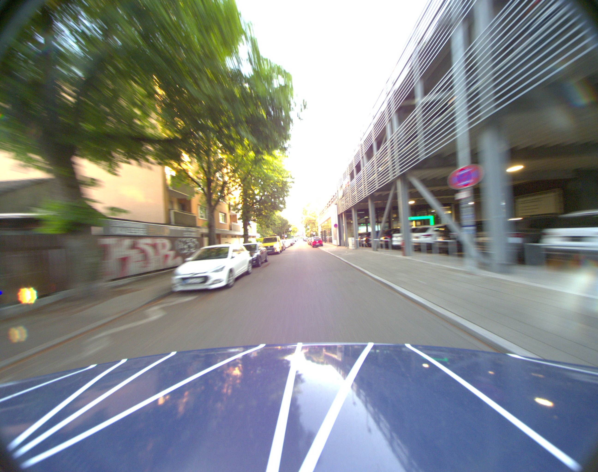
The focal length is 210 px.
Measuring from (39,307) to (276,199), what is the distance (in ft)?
70.9

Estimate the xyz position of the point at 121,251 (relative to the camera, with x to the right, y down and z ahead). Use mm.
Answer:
(-6892, 491, 8123)

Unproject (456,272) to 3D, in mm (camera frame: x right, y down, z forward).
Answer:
(5097, 1118, 6849)

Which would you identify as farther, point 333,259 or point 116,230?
point 333,259

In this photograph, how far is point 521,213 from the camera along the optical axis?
65.3 ft

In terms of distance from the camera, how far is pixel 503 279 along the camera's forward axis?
5713 millimetres

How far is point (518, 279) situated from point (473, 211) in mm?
29937

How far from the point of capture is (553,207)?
1729 cm

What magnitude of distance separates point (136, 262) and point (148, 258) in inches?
25.6

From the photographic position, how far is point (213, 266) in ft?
22.2

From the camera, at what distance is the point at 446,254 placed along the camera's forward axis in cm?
1040

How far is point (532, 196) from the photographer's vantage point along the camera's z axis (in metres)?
18.9

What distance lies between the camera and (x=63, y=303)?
603cm

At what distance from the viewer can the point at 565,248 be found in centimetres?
522

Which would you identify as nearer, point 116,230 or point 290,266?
point 116,230

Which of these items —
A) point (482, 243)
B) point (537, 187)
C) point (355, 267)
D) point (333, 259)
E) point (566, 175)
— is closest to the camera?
point (482, 243)

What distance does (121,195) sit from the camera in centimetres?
1504

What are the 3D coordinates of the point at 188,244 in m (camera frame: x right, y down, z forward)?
(-6.86, 0.38, 12.89)

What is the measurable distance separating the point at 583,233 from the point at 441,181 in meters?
12.7

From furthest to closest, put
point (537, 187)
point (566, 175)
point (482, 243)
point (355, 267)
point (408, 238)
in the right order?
point (537, 187), point (566, 175), point (408, 238), point (355, 267), point (482, 243)

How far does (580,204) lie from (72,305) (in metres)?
29.6

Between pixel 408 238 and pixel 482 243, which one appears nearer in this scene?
pixel 482 243

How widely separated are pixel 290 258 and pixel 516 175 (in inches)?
727
